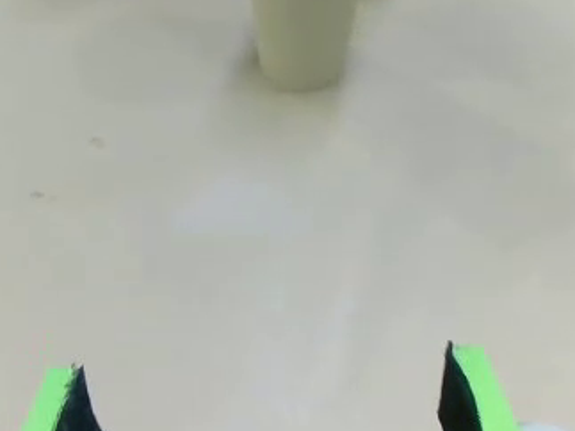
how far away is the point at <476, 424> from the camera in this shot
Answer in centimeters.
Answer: approximately 11.2 centimeters
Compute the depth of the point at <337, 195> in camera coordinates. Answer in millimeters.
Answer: approximately 443 millimeters
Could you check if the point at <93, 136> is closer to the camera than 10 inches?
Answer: no
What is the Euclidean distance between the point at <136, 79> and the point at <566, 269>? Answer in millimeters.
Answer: approximately 351 millimeters
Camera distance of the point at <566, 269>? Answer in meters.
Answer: approximately 0.421 meters
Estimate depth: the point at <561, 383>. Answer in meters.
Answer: approximately 0.384 meters
